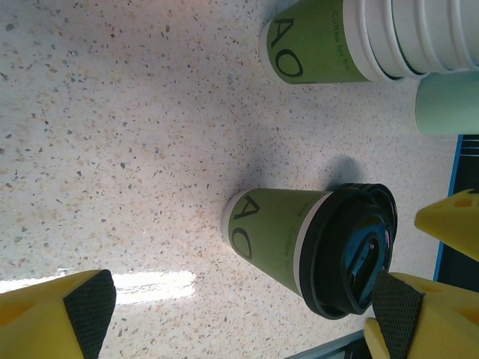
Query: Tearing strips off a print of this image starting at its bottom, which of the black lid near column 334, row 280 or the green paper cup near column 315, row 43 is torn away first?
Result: the black lid
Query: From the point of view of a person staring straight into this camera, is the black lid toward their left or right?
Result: left
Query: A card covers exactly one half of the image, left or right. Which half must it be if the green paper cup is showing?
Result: left
